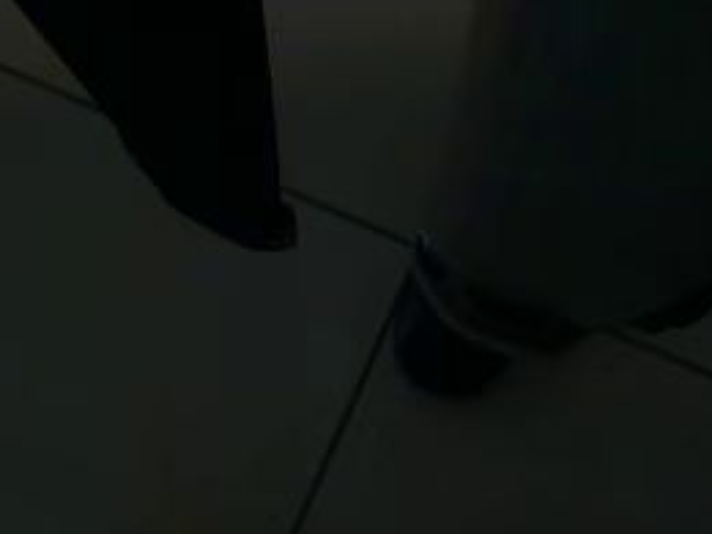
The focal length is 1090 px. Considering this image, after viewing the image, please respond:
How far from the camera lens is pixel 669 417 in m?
0.541

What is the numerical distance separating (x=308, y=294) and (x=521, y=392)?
0.397 ft

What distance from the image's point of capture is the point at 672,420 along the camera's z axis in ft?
1.774

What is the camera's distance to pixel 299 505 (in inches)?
21.31

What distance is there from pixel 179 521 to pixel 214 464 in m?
0.033

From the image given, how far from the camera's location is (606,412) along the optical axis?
0.544 metres

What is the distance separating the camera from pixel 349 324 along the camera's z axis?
559mm

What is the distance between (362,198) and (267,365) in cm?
10.0

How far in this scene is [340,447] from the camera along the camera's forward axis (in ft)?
1.795

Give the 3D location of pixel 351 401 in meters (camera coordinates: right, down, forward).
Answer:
(-0.002, 0.068, 0.552)

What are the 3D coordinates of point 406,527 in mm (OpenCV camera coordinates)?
(25, 131, 536)

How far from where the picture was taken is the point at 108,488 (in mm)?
546

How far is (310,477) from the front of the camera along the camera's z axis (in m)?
0.544

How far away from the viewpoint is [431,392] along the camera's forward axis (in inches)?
21.60

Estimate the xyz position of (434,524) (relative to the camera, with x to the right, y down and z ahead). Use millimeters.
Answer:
(39, 130, 536)
